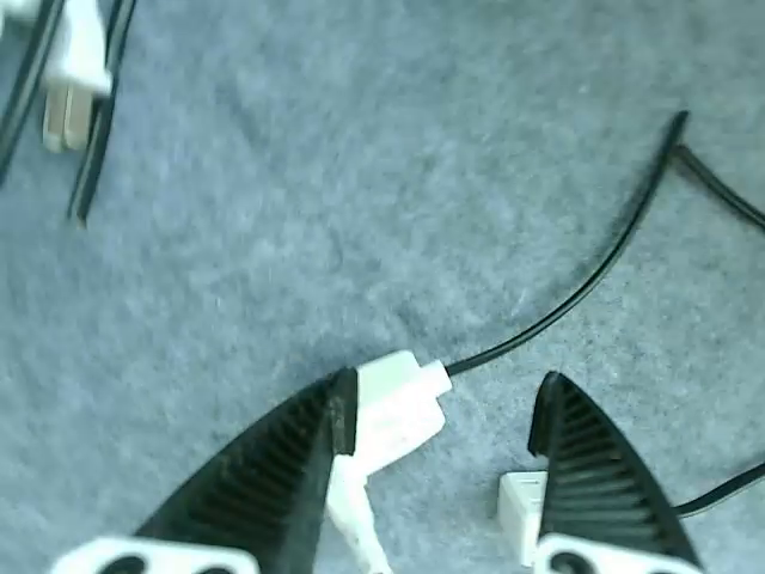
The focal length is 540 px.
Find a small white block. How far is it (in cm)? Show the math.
Location: (520, 514)
Opposite edges: (512, 551), (524, 472)
Span in the image = √((524 − 512)² + (551 − 472)²) = 80 px
Real span ≈ 2.7 cm
Distance from the camera = focal length × real span / span in the image = 540 × 2.7 / 80 = 18.2 cm
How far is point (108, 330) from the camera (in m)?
0.182
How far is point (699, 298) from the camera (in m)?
0.206
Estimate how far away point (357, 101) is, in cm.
17.8
